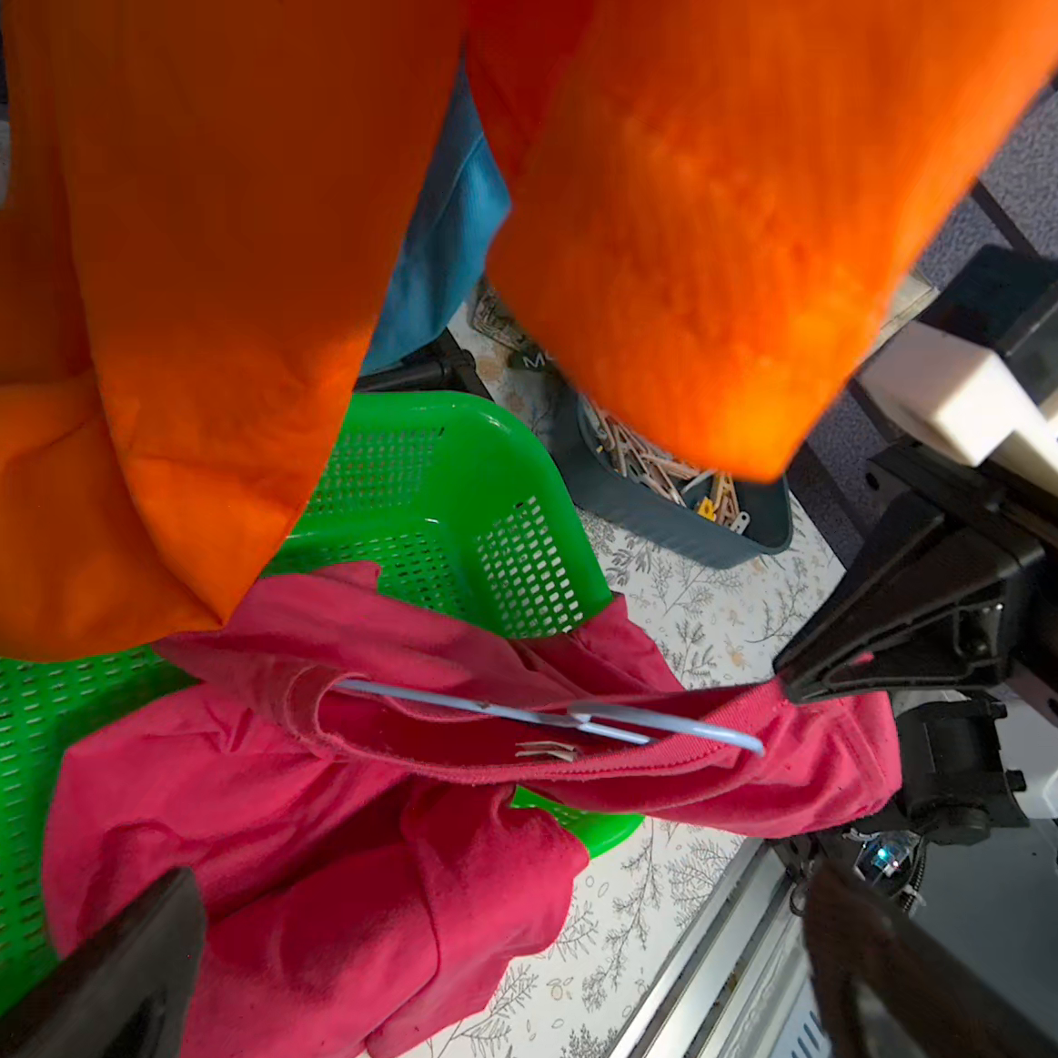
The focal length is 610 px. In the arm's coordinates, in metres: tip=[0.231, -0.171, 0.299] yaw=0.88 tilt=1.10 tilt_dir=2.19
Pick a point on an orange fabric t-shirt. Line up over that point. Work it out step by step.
Orange fabric t-shirt: pixel (174, 312)
Going straight down, the gripper lands at: (274, 937)
Gap right in the picture ≈ -0.077 m
Gap up in the picture ≈ 0.129 m
Picture right, in the arm's axes = (cos(yaw), sin(yaw)) = (cos(0.88), sin(0.88)) = (0.637, 0.771)
Picture up, in the arm's axes = (-sin(yaw), cos(yaw)) = (-0.771, 0.637)
Move = gap right × picture right + gap up × picture up = -0.077 × (0.637, 0.771) + 0.129 × (-0.771, 0.637) = (-0.149, 0.023) m
Goal = tip + move = (0.231, -0.171) + (-0.149, 0.023) = (0.082, -0.148) m
Length of the move = √((-0.149)² + 0.023²) = 0.151 m
Already lined up (within 0.02 m)? 0.151 ≥ 0.02, so no
